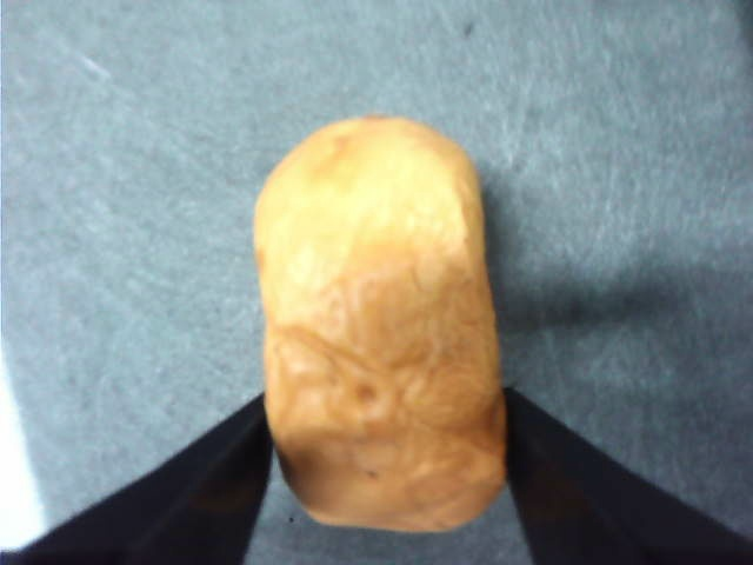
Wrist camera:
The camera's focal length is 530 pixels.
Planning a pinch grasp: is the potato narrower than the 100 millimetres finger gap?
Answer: Yep.
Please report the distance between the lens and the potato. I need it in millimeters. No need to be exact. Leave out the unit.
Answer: 93
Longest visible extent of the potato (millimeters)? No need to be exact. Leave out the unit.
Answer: 81
